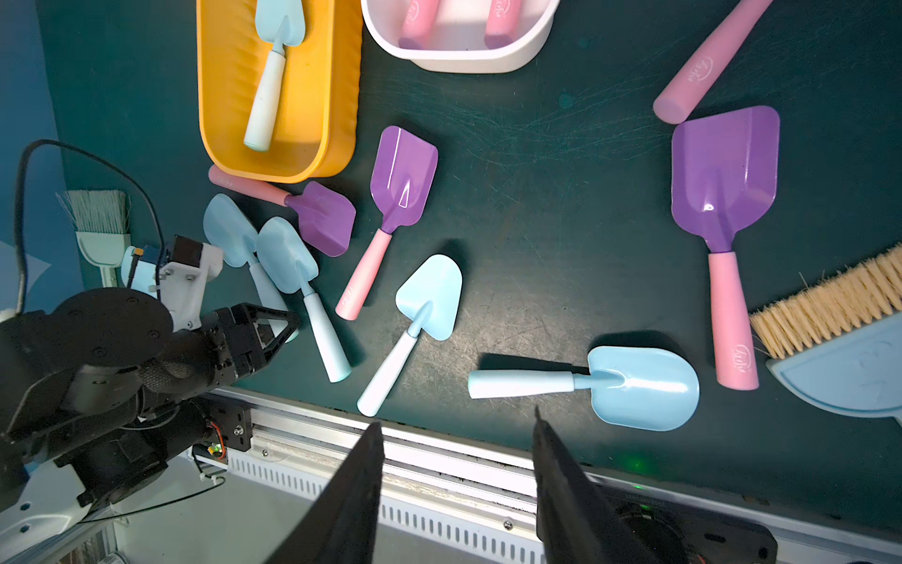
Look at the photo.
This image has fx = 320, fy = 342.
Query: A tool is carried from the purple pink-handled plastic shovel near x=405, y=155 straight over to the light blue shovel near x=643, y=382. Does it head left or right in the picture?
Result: Right.
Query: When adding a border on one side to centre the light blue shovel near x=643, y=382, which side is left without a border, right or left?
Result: Left.
